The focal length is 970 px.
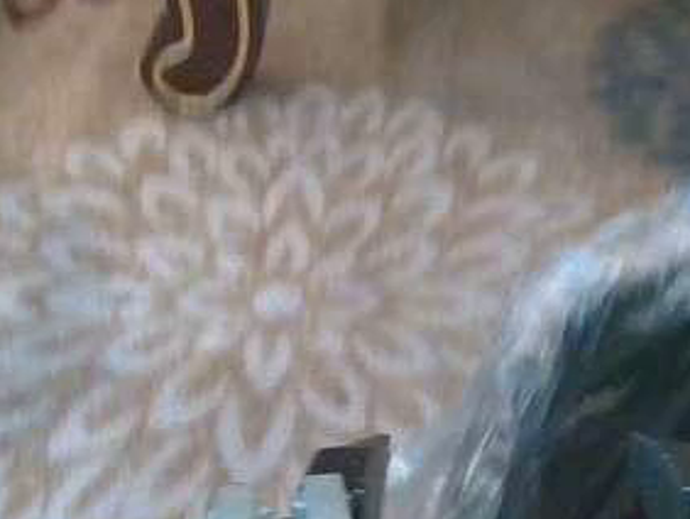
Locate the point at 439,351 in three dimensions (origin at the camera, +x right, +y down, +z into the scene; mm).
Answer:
(58, 56, 588)

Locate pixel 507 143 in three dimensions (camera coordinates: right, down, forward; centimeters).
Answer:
(12.4, -8.8, 72.3)

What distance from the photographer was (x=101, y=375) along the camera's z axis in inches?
23.17

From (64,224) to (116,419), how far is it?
0.171 m

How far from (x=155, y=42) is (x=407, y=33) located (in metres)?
0.219

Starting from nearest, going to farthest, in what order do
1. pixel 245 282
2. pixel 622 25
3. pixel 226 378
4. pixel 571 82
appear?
pixel 226 378, pixel 245 282, pixel 571 82, pixel 622 25

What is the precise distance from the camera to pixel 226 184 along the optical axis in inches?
27.58

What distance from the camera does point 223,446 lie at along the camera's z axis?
55.0 cm

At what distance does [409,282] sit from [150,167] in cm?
21.6

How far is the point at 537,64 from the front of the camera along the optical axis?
790 mm

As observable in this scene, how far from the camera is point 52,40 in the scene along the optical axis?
830 millimetres

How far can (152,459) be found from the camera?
1.793ft

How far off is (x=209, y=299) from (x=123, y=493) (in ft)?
0.459

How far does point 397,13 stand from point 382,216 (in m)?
0.260

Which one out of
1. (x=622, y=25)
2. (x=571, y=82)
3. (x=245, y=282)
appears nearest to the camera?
(x=245, y=282)

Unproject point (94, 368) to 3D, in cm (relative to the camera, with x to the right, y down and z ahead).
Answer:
(-14.6, 6.4, 59.2)

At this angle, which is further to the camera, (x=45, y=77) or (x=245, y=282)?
(x=45, y=77)

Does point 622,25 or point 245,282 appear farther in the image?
point 622,25

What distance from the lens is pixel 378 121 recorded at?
2.450 feet

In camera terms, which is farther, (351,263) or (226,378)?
(351,263)

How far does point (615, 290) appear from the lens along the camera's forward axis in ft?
0.881

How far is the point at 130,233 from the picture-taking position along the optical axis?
670 mm

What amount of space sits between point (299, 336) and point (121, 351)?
106mm
